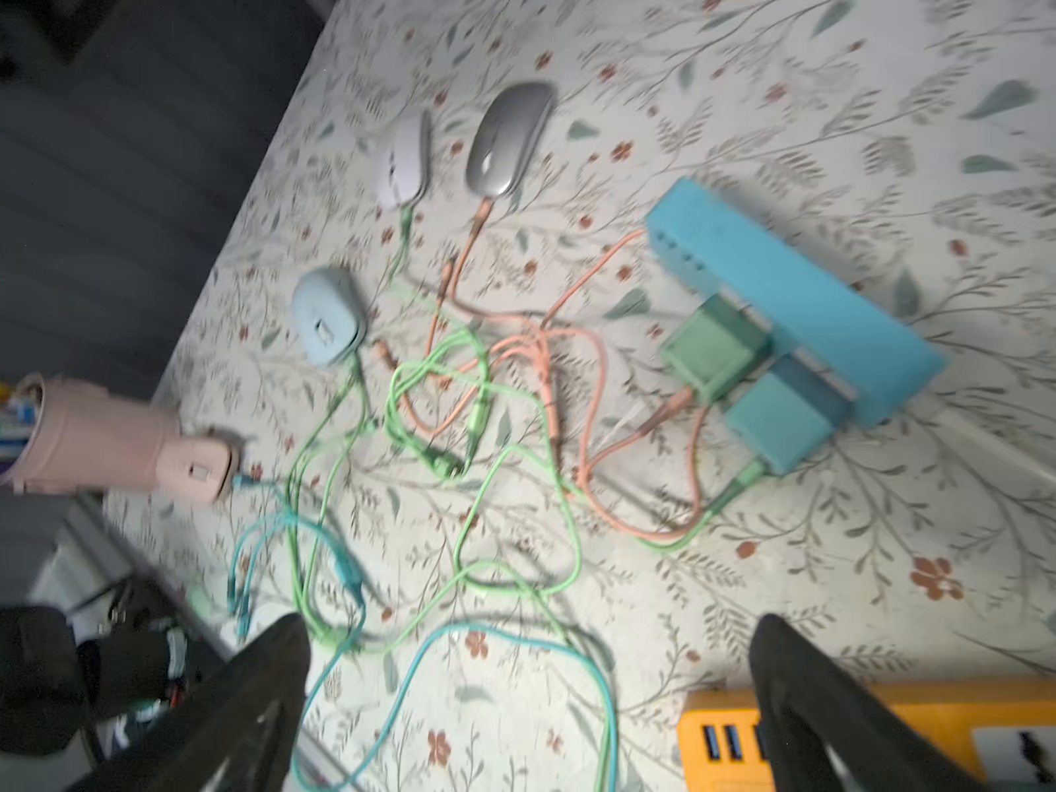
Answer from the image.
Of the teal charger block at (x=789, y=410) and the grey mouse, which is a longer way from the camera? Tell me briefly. The grey mouse, I'd say.
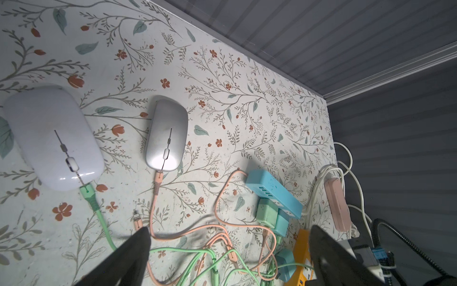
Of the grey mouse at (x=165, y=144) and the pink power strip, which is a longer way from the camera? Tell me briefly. The pink power strip, I'd say.
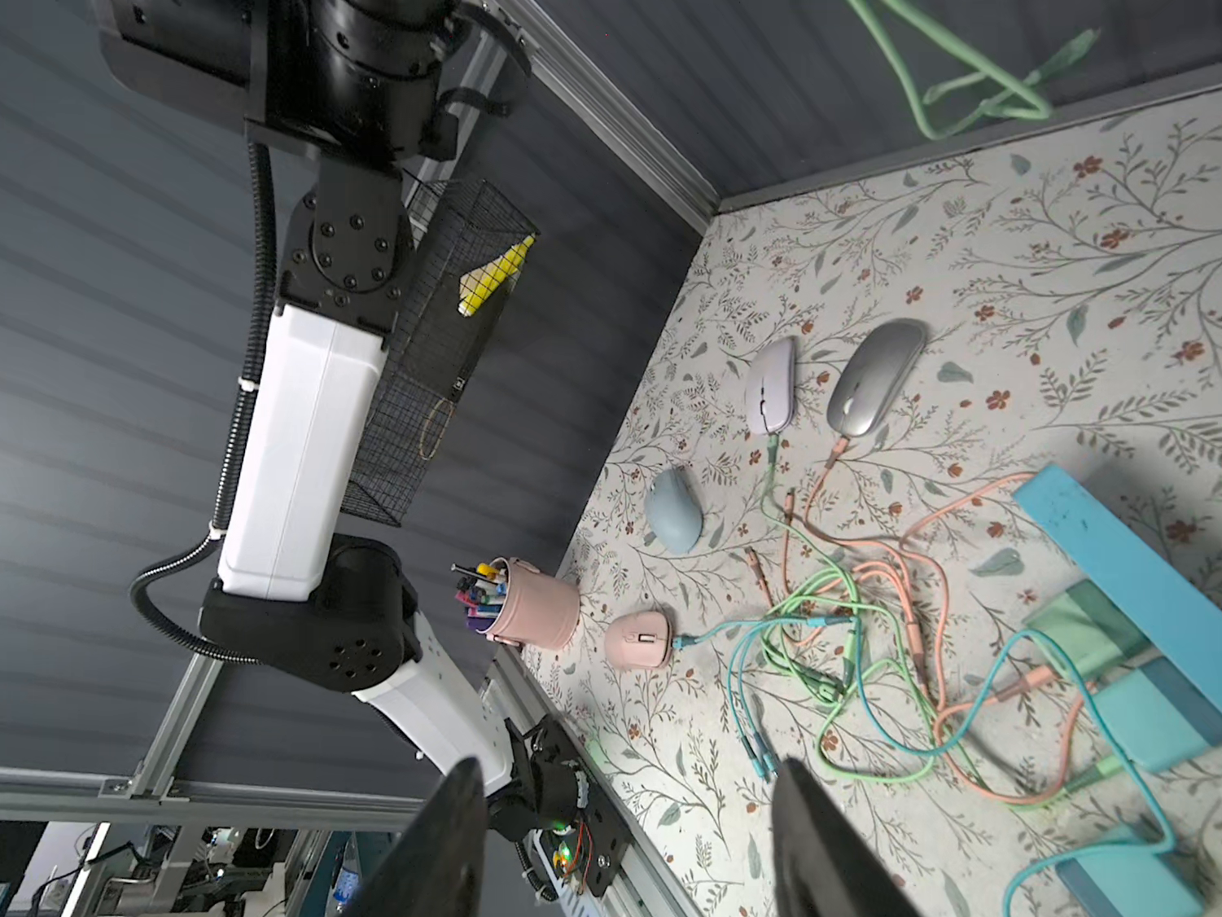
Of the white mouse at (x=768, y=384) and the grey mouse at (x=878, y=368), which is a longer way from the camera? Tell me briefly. The white mouse, I'd say.
